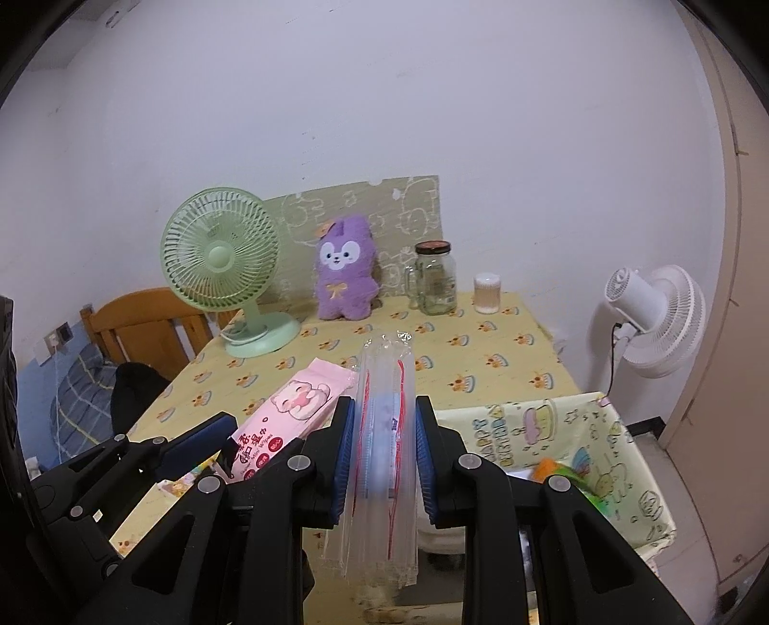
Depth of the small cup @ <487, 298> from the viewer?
Roughly 57.3 cm
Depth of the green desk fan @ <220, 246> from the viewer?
Roughly 40.5 cm
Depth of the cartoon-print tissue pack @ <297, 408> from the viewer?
Roughly 14.7 cm
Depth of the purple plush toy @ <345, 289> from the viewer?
Roughly 60.3 cm
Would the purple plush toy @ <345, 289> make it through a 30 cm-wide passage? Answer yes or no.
Yes
